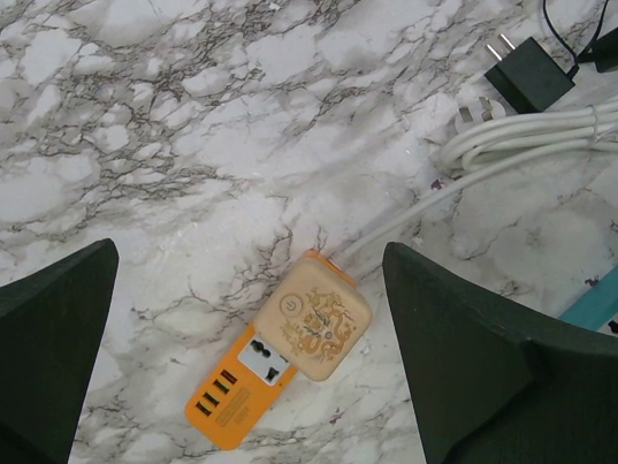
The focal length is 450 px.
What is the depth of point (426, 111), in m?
0.357
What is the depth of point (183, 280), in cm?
37.3
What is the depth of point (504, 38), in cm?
34.3
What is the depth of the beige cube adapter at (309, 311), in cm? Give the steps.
Physical size ≈ 5.6 cm
Opposite edges: (277, 286), (352, 345)
Size in pixels = √((352 - 277)² + (345 - 286)²) = 95 px
Distance from the camera = focal length × physical size / size in pixels = 450 × 5.6 / 95 = 26.5 cm
